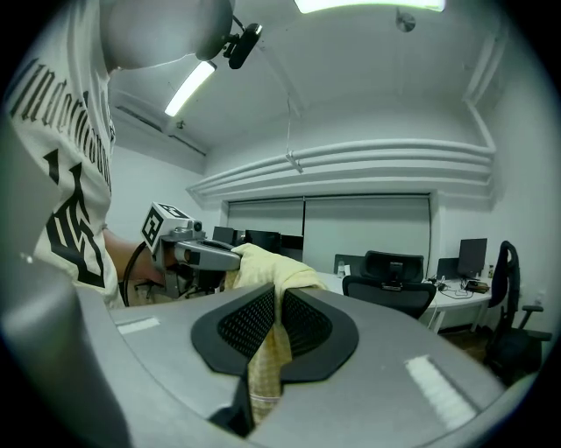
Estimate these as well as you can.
Q: So how far away from us is the surface at 346,111 in this picture? Answer in feet. Reply in plain English.
A: Estimated at 4.9 feet.
Q: Find the depth of the surface at 165,195. Answer in feet. Reply in plain English.
A: Around 7.7 feet.
Q: What's the z-distance of the surface at 392,284 from the camera? Answer in feet. Reply in plain English.
A: It's 1.6 feet away.
Q: From where the camera sits, does the surface at 347,135 lie nearer than the surface at 257,130?
A: Yes.
Q: What is the distance between the camera and the surface at 182,128? Answer in feet. Reply in plain English.
A: 5.7 feet.
Q: Estimate depth: the surface at 333,140. Answer in feet. Reply in plain English.
A: Roughly 5.2 feet from the viewpoint.
Q: Calculate the distance from the surface at 333,140 to the surface at 257,130. Answer in feet. Reply in plain English.
A: My estimate is 5.0 feet.
